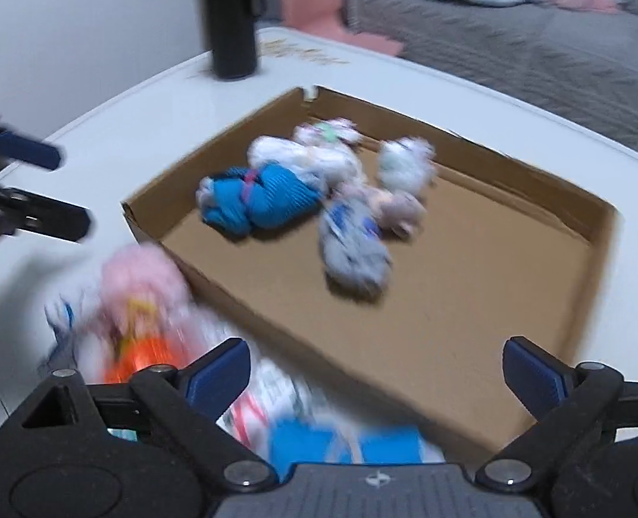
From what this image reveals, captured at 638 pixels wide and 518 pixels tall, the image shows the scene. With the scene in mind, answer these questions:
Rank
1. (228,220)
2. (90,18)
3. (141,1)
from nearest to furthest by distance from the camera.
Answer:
1. (228,220)
2. (90,18)
3. (141,1)

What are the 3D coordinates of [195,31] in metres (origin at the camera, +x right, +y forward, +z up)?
(-0.502, 1.505, 0.865)

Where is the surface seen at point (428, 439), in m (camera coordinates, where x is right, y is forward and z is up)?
(0.058, 0.224, -0.100)

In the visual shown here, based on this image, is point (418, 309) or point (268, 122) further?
point (268, 122)

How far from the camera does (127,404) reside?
8.4 cm

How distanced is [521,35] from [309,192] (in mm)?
1002

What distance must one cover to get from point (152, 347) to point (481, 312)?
0.217 m

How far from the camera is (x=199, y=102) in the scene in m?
0.523

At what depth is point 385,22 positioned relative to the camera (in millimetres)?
1204

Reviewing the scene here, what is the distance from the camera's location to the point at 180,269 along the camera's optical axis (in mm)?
296

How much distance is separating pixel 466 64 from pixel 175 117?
945mm

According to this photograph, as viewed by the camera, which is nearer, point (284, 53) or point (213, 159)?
point (213, 159)

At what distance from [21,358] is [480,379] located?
0.342 metres

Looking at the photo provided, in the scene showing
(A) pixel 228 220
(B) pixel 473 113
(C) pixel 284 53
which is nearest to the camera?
(A) pixel 228 220

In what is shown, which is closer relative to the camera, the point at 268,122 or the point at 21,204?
the point at 21,204

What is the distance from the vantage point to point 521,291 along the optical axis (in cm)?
30.2

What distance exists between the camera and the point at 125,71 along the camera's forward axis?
135.8cm

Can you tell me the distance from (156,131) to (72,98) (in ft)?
3.443

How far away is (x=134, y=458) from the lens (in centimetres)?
5.9

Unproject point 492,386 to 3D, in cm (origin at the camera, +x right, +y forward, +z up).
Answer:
(10.7, 25.4, -8.2)

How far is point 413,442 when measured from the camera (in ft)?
0.659

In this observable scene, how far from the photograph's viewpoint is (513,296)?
0.983 ft

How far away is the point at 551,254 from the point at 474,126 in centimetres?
20.2
